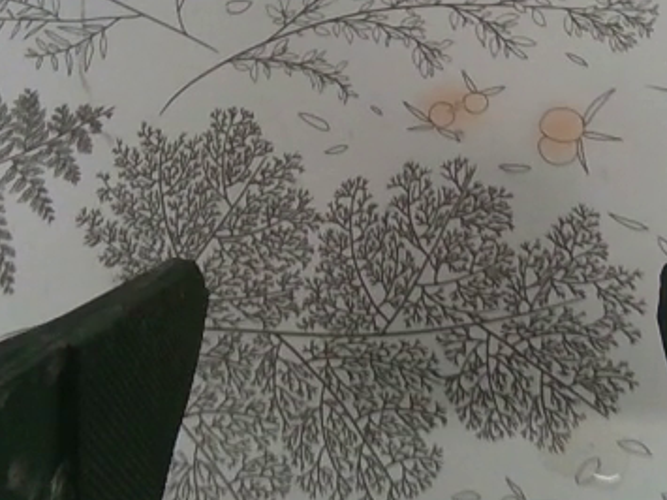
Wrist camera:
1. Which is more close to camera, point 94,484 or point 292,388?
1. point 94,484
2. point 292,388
1
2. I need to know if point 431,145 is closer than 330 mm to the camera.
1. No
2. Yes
2
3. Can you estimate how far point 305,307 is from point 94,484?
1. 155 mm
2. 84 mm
2
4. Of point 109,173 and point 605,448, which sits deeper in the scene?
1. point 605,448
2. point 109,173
2
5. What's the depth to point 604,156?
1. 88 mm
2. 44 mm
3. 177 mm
3
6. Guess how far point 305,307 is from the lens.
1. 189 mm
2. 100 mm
1
